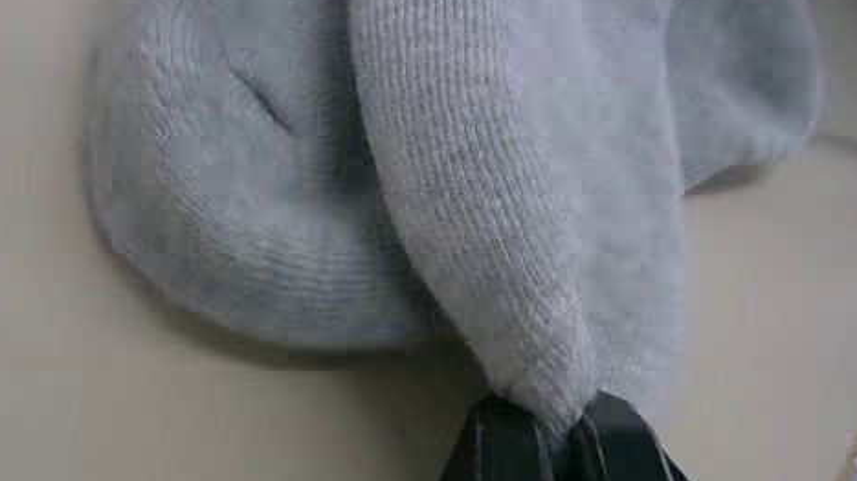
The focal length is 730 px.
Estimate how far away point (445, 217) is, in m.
0.082
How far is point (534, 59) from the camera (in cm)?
10.1
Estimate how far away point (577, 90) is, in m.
0.115
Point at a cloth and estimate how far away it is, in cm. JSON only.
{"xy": [514, 57], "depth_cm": 9.2}
